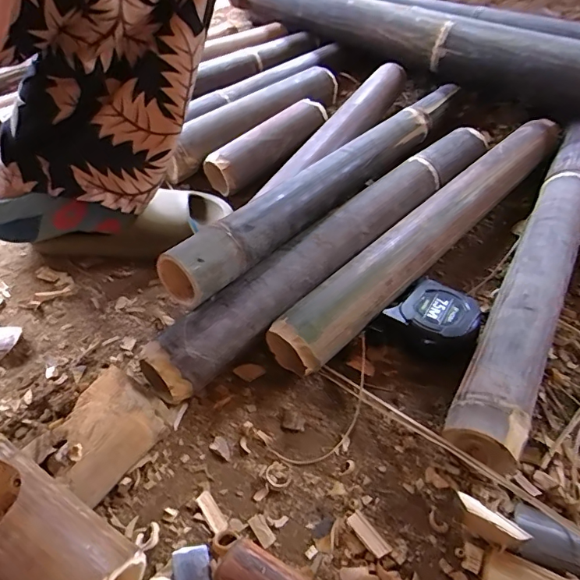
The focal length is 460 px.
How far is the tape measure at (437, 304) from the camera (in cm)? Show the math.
Edge pixels: (382, 311), (481, 317)
Actual size ≈ 10.0 cm
Size in the image = √((481 - 382)² + (317 - 311)²) = 99 px
Depth = focal length · actual size / size in the image = 460 · 10.0 / 99 = 46.5 cm
